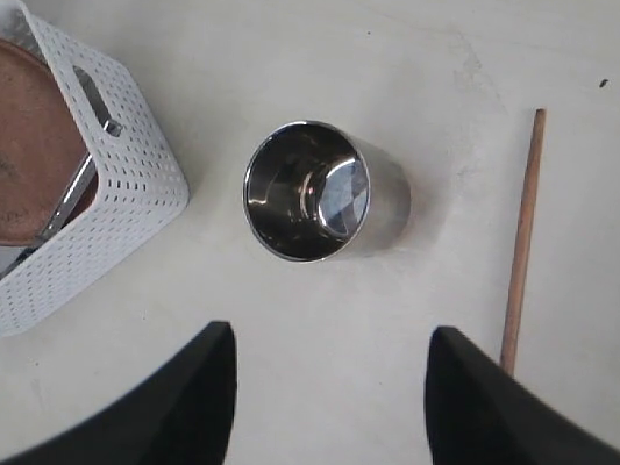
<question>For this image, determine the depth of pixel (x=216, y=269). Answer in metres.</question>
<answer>0.382 metres.</answer>
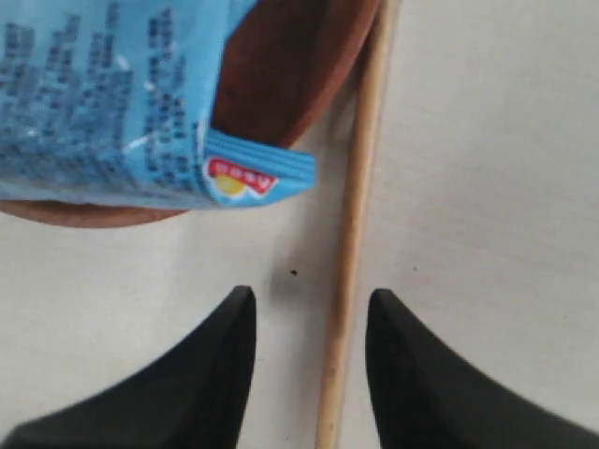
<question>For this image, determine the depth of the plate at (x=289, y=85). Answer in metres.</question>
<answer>0.116 metres.</answer>
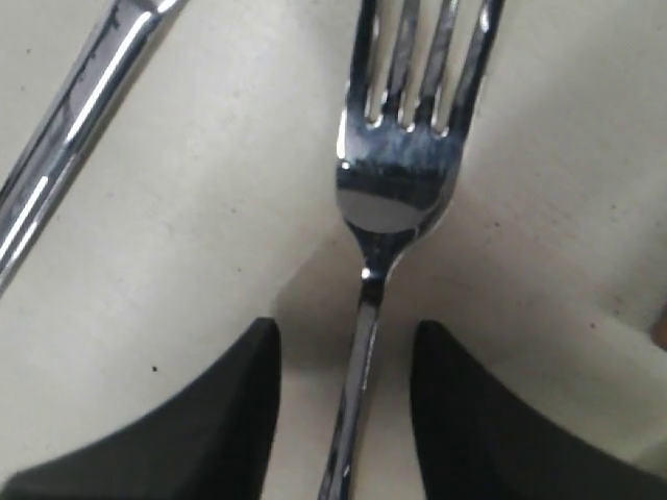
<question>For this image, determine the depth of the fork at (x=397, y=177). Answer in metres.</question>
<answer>0.106 metres.</answer>
